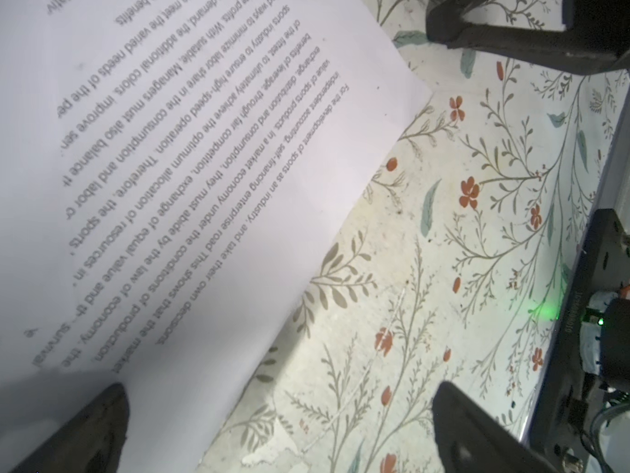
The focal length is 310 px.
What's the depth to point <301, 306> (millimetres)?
129 millimetres.

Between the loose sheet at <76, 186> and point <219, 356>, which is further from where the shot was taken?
Point <219, 356>.

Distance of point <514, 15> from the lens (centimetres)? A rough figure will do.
22 centimetres.

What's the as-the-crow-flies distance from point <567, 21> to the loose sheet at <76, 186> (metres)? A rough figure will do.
0.22 metres.

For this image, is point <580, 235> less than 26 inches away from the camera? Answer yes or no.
Yes.

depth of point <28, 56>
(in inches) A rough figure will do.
3 inches.

